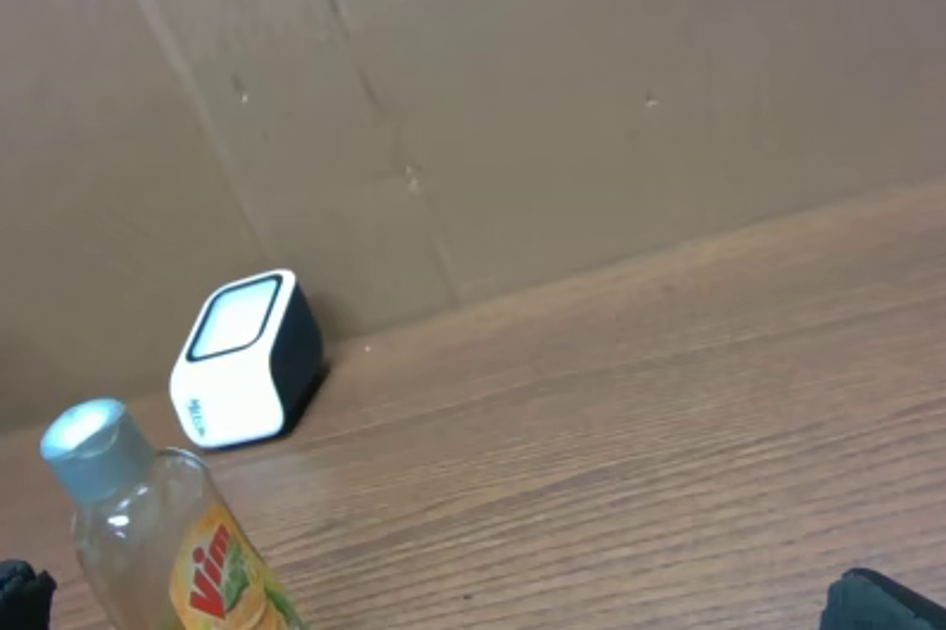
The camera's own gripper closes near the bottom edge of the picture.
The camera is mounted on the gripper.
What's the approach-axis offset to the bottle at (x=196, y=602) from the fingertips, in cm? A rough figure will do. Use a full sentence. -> The gripper's remaining advance to be level with the bottle at (x=196, y=602) is 14 centimeters.
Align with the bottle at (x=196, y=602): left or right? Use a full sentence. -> From the hand's current position, the bottle at (x=196, y=602) is to the left.
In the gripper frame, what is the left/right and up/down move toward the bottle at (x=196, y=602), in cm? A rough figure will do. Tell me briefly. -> It's 10 centimeters left and 14 centimeters down.
